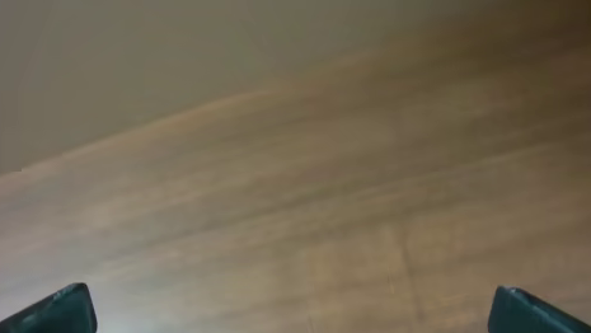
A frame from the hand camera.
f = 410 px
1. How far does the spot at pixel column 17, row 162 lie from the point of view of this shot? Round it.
24 in.
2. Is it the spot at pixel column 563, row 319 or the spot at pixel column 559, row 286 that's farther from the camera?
The spot at pixel column 559, row 286.
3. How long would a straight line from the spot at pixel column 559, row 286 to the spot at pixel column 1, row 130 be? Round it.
27 in.
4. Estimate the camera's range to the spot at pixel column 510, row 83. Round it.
17 in.
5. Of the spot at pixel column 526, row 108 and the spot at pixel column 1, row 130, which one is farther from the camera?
The spot at pixel column 1, row 130.
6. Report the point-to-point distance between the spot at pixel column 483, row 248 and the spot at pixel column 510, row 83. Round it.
8 in.
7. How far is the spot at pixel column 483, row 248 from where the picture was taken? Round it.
13 in.
